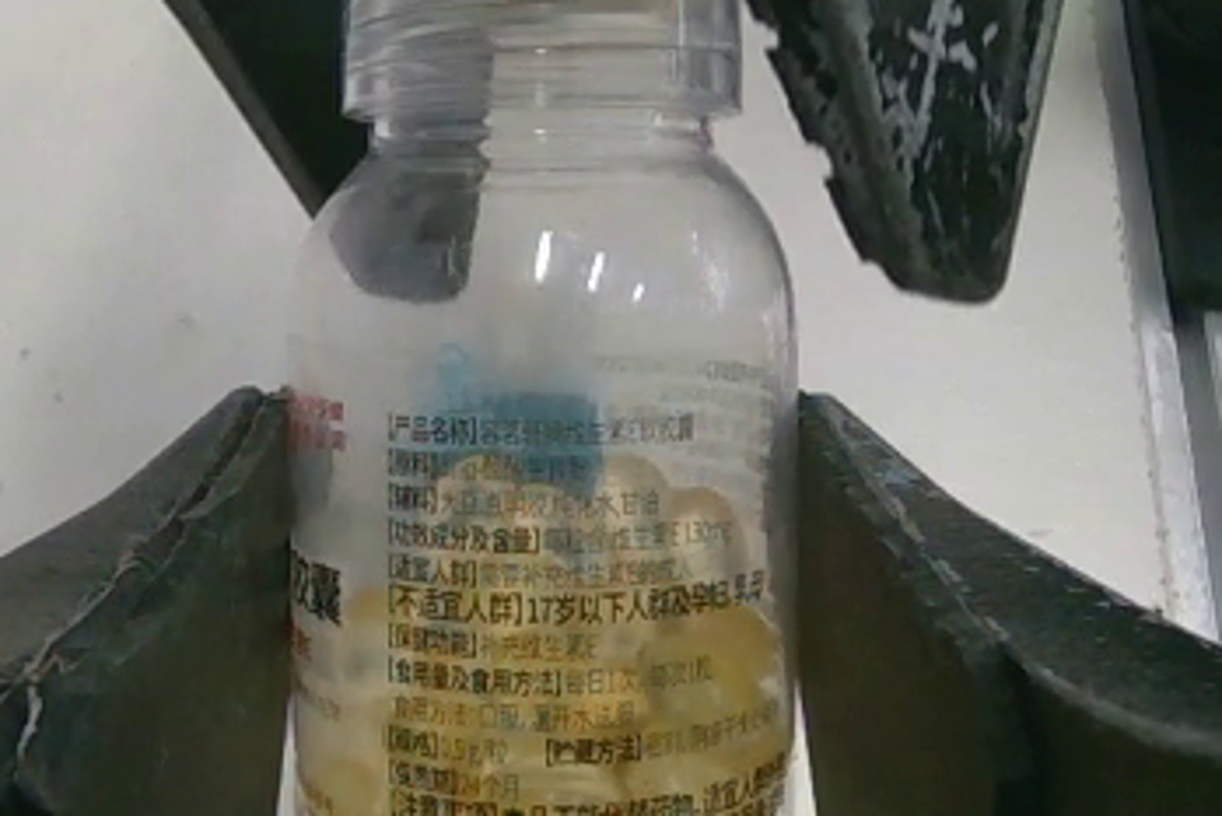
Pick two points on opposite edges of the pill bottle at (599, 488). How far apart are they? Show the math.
Real size: about 4.5 cm
Endpoints: (295, 488), (789, 488)
Size in pixels = 789 - 295 = 494 px
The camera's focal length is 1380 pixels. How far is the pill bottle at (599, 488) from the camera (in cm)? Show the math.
Distance from the camera = focal length * real size / size in pixels = 1380 * 4.5 / 494 = 12.6 cm
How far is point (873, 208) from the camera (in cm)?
10.0
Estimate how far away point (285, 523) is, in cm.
12.7
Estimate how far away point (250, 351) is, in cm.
33.8
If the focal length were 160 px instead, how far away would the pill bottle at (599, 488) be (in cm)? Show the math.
Distance from the camera = focal length * real size / size in pixels = 160 * 4.5 / 494 = 1.5 cm
